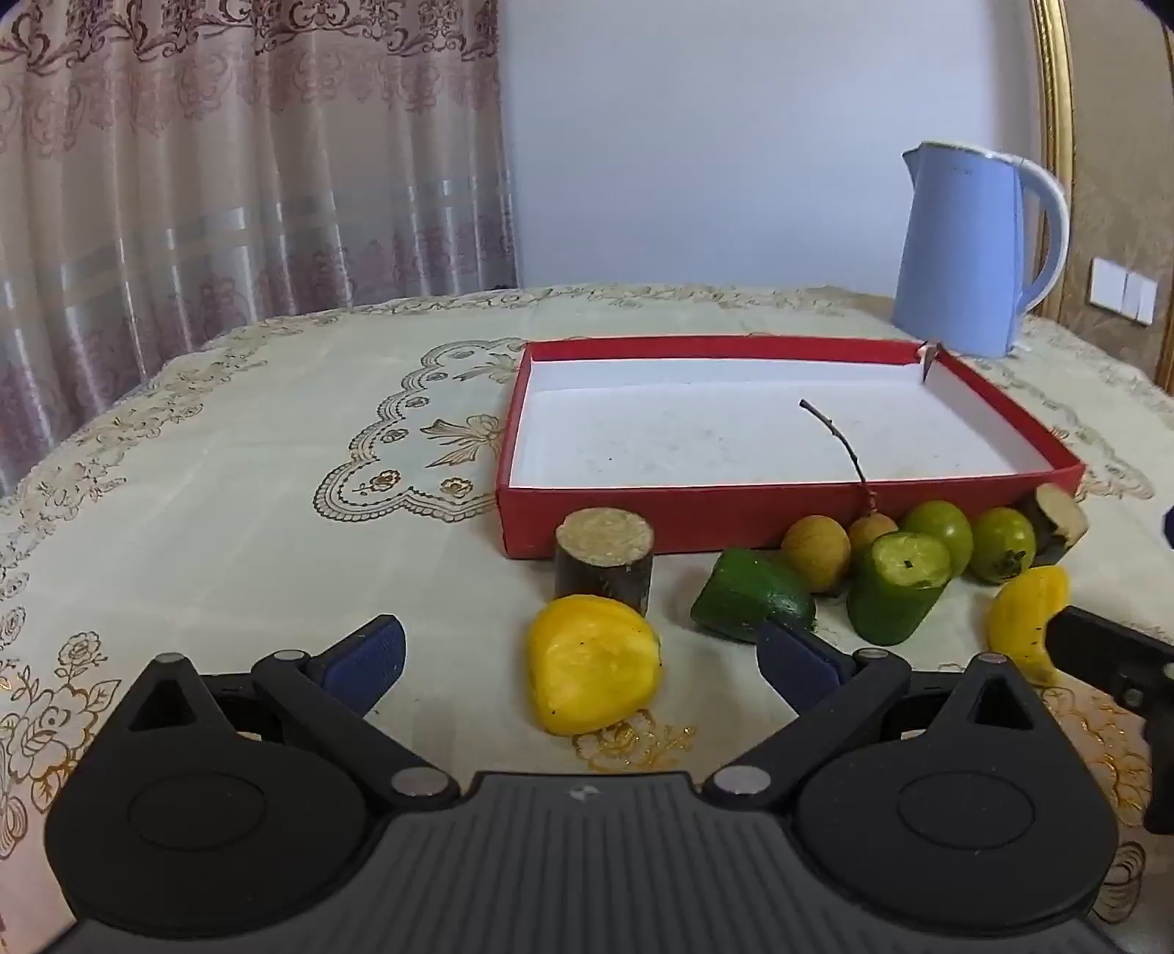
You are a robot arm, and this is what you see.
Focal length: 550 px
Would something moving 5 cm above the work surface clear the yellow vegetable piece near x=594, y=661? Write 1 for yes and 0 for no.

1

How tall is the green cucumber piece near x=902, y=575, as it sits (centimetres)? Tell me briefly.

Its top is 3.2 cm up.

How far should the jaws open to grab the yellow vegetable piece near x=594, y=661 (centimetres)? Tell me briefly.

I'd put it at 3.8 cm.

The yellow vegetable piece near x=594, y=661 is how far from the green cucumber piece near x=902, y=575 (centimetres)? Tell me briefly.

Around 11.0 cm, point to point.

